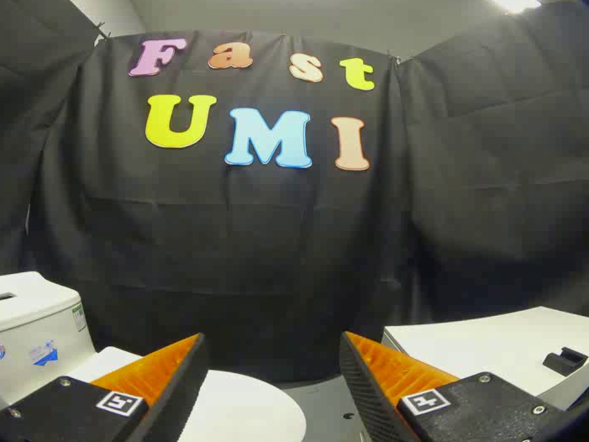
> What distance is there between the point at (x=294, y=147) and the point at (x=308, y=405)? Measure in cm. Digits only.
121.8
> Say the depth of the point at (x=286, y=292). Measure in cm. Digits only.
105.4
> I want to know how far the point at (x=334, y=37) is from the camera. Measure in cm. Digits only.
159.9
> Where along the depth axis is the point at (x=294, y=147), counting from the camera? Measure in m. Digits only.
1.117
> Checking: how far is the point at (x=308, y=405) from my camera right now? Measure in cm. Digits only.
85.4
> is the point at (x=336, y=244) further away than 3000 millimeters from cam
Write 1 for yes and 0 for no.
0
